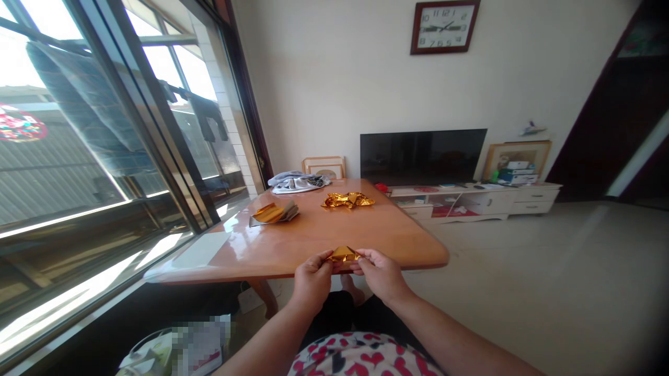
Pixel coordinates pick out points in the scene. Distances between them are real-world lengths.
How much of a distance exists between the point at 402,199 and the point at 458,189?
25.50 inches

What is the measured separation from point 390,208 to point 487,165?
2.10m

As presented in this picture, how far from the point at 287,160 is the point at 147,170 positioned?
1399mm

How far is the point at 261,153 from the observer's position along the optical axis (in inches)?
63.70

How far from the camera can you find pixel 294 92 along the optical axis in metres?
1.48

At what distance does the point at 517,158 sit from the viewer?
2009 millimetres

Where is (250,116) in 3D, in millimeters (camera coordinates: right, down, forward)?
(-748, -896, 1465)

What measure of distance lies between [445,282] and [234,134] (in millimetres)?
2239

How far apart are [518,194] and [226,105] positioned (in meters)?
3.19

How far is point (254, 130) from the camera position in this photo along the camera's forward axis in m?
1.50

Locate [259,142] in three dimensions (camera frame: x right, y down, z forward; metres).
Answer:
(-0.726, -0.638, 1.580)

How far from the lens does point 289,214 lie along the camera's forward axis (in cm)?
68.9

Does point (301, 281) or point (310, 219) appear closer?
point (301, 281)

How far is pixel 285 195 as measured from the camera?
1314mm

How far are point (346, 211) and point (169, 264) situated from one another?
115.6cm

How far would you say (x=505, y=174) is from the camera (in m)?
1.98

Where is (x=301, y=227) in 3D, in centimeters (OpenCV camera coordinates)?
(-13.0, 17.7, 63.4)

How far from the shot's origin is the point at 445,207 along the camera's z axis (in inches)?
80.19

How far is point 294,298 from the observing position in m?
0.28
